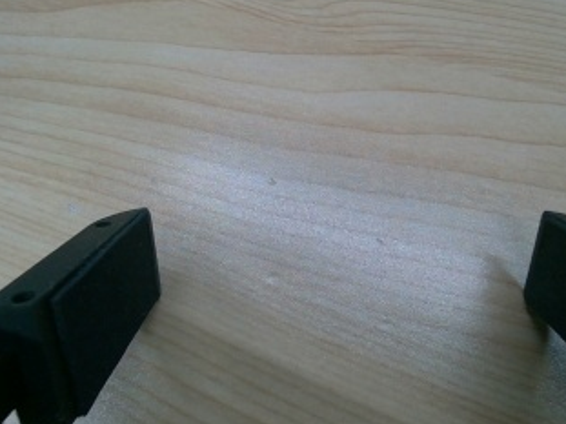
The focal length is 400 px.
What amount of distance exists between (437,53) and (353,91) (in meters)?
0.03

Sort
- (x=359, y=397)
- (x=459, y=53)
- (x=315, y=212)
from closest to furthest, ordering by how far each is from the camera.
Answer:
1. (x=359, y=397)
2. (x=315, y=212)
3. (x=459, y=53)

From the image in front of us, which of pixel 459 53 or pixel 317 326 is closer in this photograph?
pixel 317 326

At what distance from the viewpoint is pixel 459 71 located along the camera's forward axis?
12.7 centimetres

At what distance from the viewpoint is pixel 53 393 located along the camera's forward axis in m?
0.06

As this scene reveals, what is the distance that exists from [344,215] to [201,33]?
83 mm

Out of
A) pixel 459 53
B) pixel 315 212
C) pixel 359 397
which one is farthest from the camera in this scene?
pixel 459 53

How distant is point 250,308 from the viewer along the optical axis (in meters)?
0.10

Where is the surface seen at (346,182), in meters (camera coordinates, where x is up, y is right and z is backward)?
(0.008, 0.018, -0.110)

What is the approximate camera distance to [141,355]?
9.3 centimetres

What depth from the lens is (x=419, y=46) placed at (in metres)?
0.13

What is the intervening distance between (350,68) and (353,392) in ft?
0.32

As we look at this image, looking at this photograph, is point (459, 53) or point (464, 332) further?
point (459, 53)

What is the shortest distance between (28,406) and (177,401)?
33 mm

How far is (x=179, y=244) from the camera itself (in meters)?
0.10

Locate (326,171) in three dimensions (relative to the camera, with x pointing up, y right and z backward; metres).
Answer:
(0.011, 0.013, -0.112)

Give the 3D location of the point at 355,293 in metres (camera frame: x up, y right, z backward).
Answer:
(-0.020, 0.018, -0.097)

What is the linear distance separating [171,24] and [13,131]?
62 millimetres

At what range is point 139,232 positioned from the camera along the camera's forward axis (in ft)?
0.27

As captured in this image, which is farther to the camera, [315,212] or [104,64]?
[104,64]

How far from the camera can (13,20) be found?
0.476 feet

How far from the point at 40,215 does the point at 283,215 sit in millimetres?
65

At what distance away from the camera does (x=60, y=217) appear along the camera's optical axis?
0.11m
